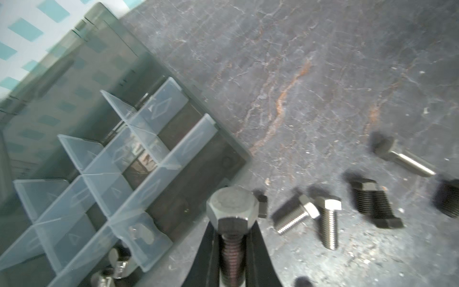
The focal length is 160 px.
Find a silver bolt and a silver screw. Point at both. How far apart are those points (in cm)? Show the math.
Silver bolt: at (330, 203), depth ≈ 16.8 cm
Silver screw: at (306, 209), depth ≈ 17.1 cm
Offset in the image plane ≈ 2.5 cm
Depth offset = 17.1 - 16.8 = 0.3 cm
Distance = √(offset in the image plane² + depth offset²) = √(2.5² + 0.3²) = 2.5 cm
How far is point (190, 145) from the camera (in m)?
0.18
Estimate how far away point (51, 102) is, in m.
0.28
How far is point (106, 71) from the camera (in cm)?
27.8
